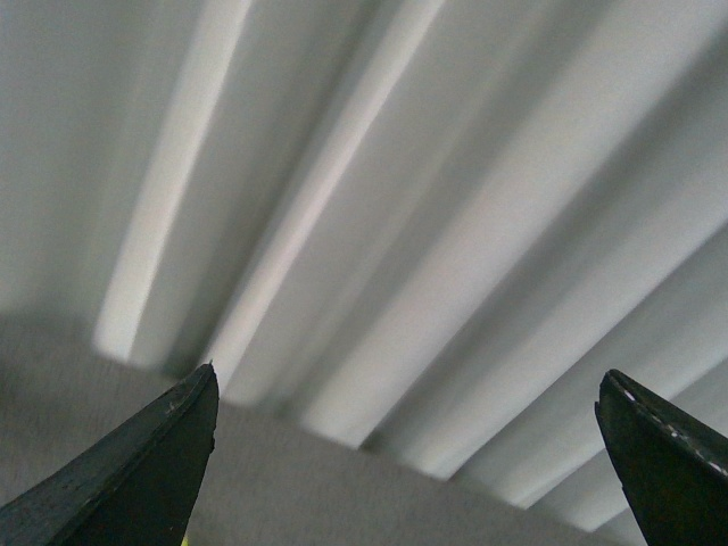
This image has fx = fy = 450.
From the lens, the spot at pixel 349,383 is about 0.580 metres away.
The real-world distance between the spot at pixel 147,388 and the spot at pixel 349,383 is approximately 0.244 metres.
In this photo, of the spot at pixel 341,403 and the spot at pixel 35,114, the more distant one is the spot at pixel 341,403.
Measured in 3D, the distance from the spot at pixel 452,486 to the spot at pixel 35,114 is 0.674 metres.
